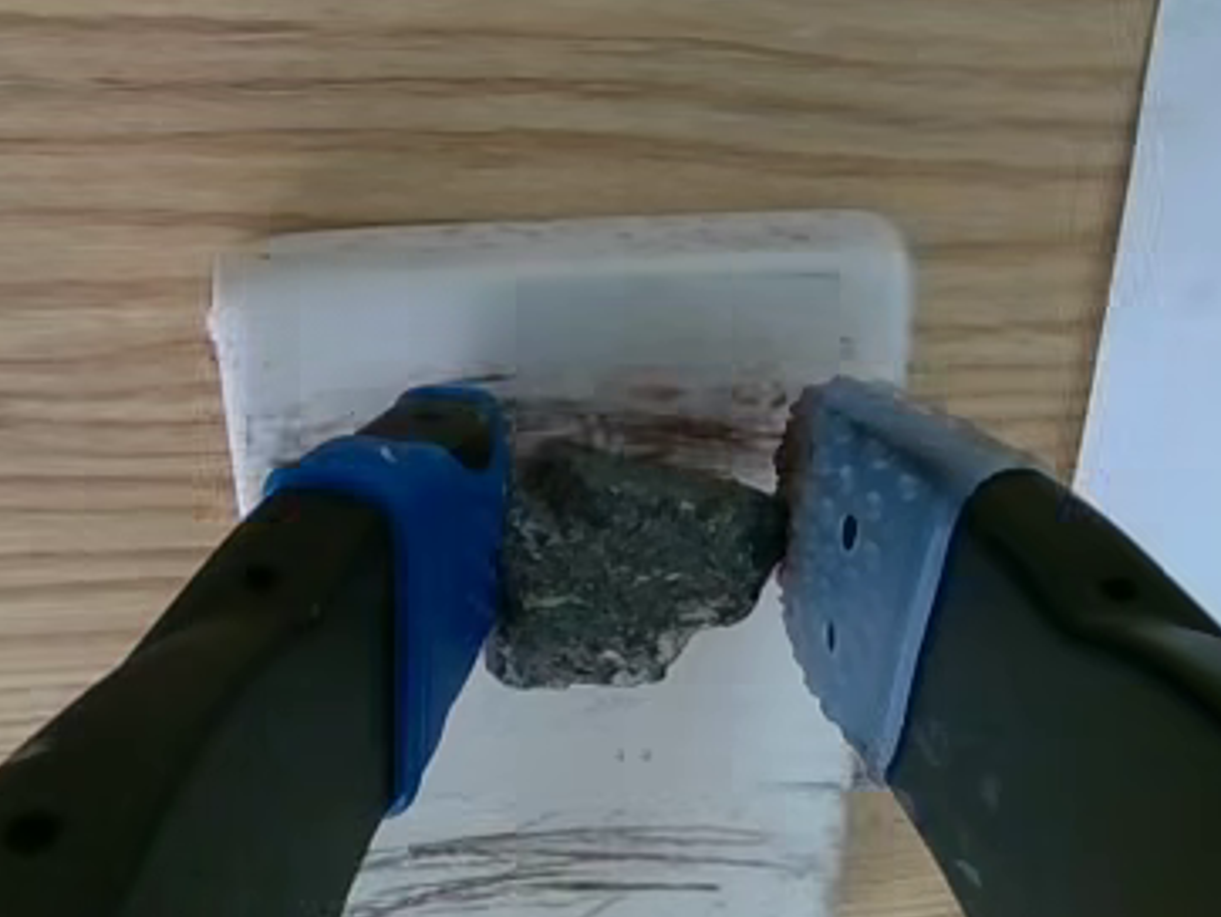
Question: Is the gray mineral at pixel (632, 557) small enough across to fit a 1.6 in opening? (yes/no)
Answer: Yes.

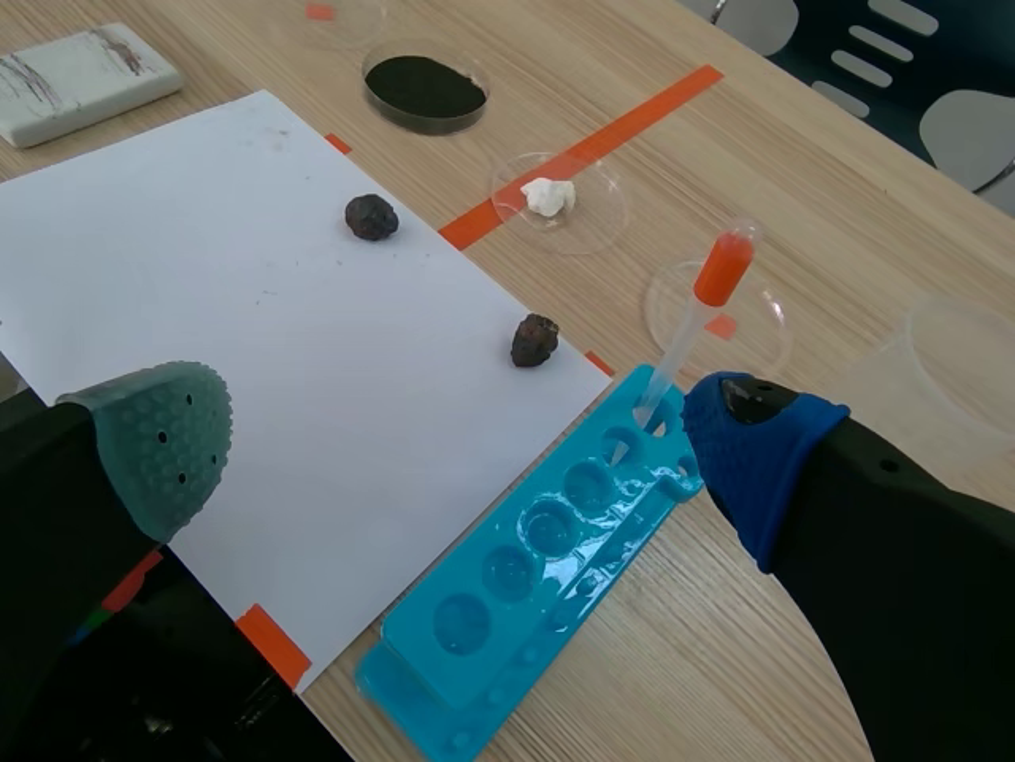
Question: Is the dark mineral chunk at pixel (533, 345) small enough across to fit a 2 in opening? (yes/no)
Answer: Yes.

